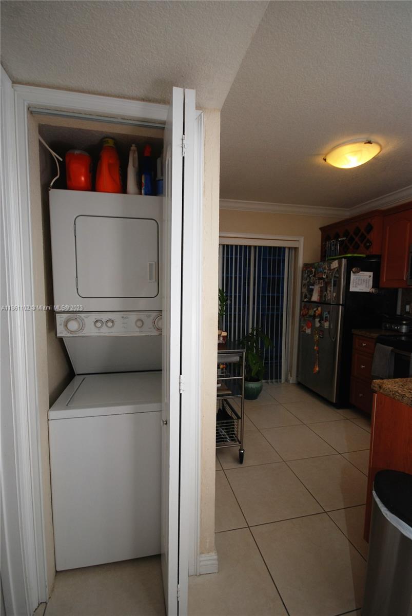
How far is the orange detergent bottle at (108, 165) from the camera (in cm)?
129.0
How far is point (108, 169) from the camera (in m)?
1.230
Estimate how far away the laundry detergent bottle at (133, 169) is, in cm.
129.3
